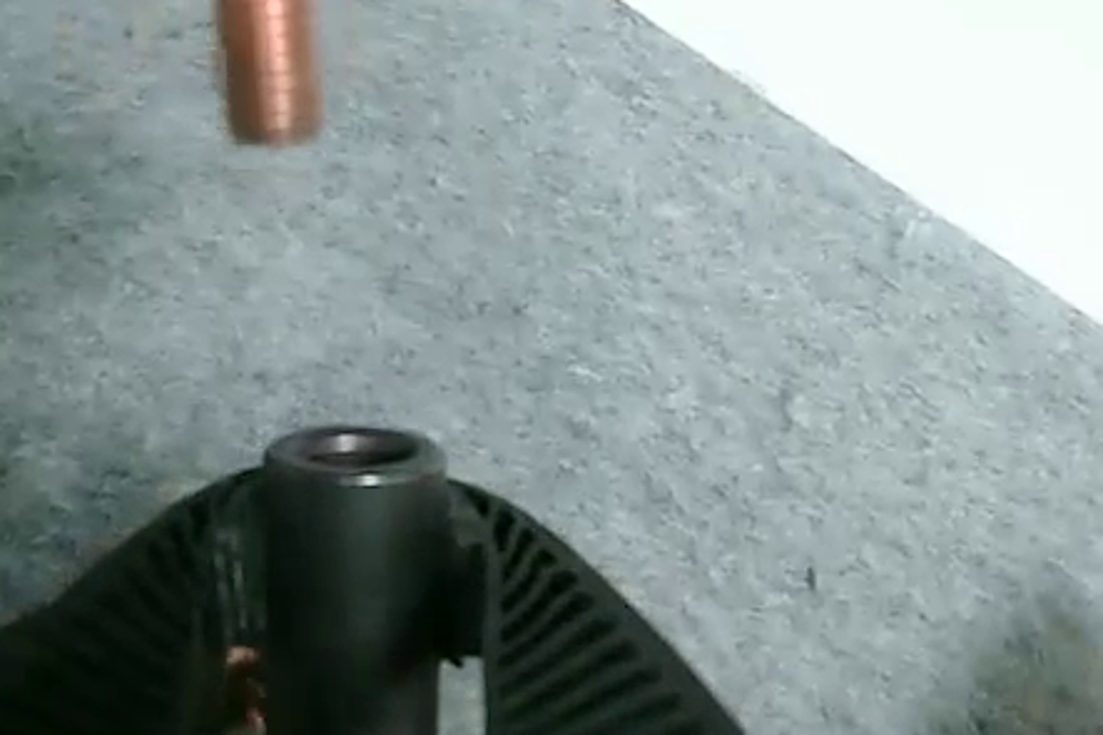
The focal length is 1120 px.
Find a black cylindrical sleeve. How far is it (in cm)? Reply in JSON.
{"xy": [354, 666], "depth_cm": 11.0}
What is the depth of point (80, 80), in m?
0.30
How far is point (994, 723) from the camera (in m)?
0.25
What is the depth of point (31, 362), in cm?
23.1
